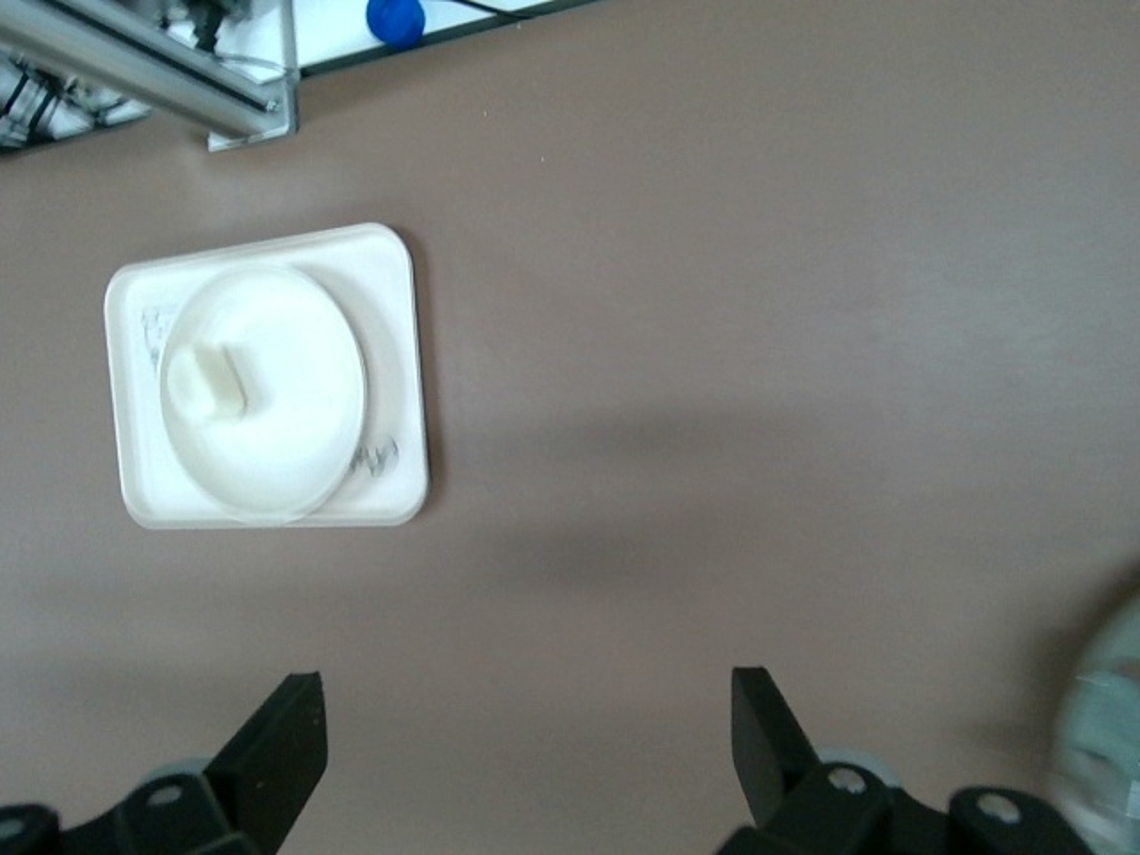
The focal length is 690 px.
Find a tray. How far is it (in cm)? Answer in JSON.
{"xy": [401, 287], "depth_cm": 49.1}
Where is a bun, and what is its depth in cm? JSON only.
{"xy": [205, 378], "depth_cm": 51.8}
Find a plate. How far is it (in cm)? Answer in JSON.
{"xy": [294, 419], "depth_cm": 52.8}
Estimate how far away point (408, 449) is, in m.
0.497
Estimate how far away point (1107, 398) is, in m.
0.368
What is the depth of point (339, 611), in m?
0.537
